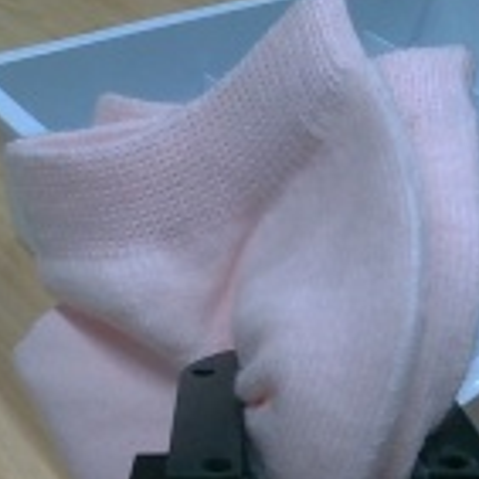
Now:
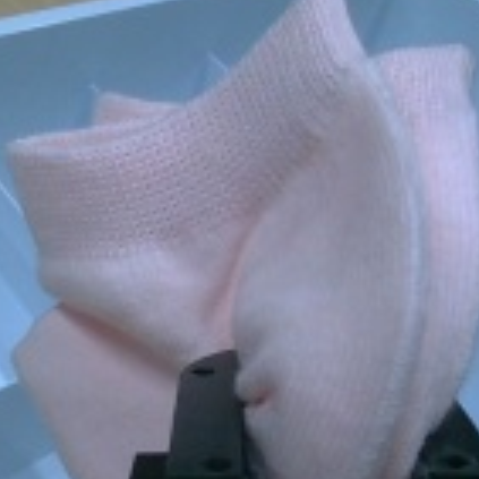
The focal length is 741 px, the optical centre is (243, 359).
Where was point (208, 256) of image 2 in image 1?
moved
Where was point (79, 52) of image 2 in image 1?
[197, 45]
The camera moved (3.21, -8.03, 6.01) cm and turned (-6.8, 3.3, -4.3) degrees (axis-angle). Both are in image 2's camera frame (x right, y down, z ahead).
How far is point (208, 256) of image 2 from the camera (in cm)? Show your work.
In image 1: it moved, so can't triangulate
Depth by eye ≈ 10.4 cm
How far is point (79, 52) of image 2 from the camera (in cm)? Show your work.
In image 1: (197, 45)
Lens distortion: small
Without the rotation = (197, 45) rotated by (6.8, -3.3, 4.3) degrees = (179, -71)
Parallax in y = -71 − 52 = -123 px
Pixels from centre = -71 − 359 = -430 px
Depth = (focal length × move down − pixels from centre × move ahead) / parallax = (741 × (-8.03) − (-430) × 6.01) / (-123) = (-5950.23 − (-2584.3)) / (-123) = -3365.93 / (-123) = 27.4 cm
